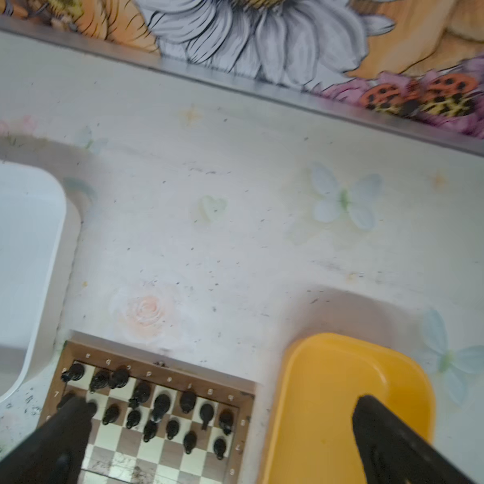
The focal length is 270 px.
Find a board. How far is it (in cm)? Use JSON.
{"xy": [126, 459], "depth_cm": 31.1}
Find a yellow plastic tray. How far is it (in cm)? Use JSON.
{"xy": [336, 368], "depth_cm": 34.6}
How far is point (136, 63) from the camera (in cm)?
41.7
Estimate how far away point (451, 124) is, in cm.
42.6
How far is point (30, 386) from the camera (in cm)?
33.3
